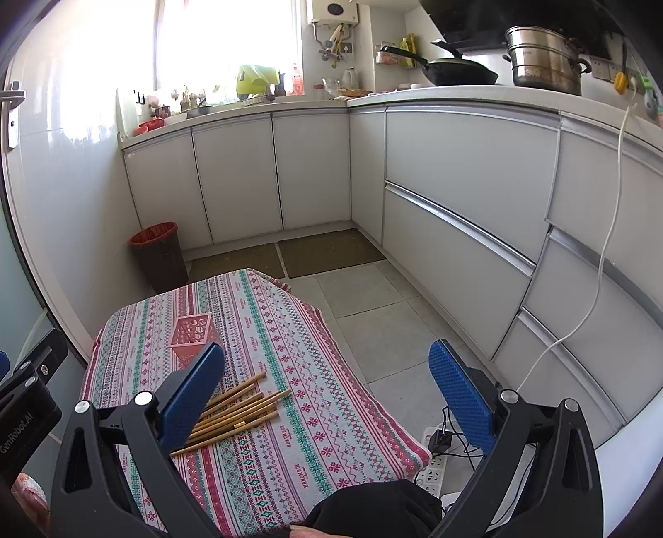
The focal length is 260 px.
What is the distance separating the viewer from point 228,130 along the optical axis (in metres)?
1.020

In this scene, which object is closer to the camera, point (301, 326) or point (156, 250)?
point (301, 326)

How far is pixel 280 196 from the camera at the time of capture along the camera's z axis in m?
1.290

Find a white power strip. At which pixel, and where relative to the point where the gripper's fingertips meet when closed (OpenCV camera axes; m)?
(431, 471), offset (0.235, 0.416, 0.285)

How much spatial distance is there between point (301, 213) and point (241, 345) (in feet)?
3.313

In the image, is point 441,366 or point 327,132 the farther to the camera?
point 327,132

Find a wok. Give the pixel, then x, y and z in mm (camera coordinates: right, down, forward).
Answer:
(460, 74), at (491, -737, 628)

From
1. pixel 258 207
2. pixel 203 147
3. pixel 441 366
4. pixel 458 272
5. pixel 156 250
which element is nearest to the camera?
pixel 441 366

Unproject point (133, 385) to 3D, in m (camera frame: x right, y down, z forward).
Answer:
(-0.403, 0.234, 0.379)

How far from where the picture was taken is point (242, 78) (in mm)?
1096

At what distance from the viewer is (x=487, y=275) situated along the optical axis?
1.899ft

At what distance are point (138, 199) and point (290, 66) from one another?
1339mm

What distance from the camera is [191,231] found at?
1.222 meters

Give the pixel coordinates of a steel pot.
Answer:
[547, 58]

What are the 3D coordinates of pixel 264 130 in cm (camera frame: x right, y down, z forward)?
(-30.5, -69.9, 107.4)

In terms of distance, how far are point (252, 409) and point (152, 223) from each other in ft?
3.991

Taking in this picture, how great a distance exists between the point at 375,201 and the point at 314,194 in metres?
0.366

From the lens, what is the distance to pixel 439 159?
25.58 inches

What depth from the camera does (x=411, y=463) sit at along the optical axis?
278mm

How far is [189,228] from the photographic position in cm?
121.4
